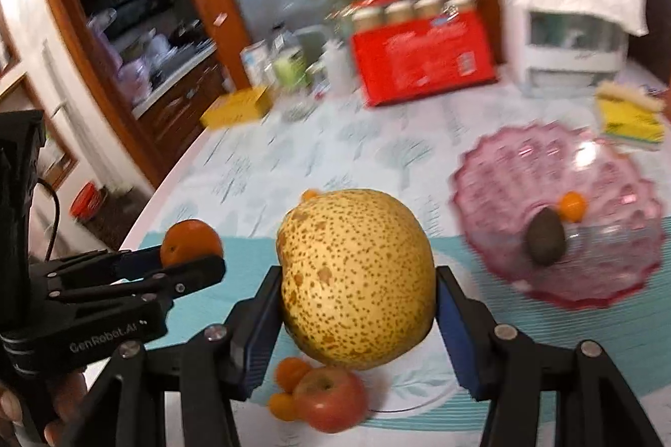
A caption banner slides in from one edge of the photo. From which edge, top or bottom, must it come to cover the yellow speckled pear before the apple?
=> top
Which statement about distance from the camera is false: the yellow speckled pear is nearer or the apple is nearer?
=> the apple is nearer
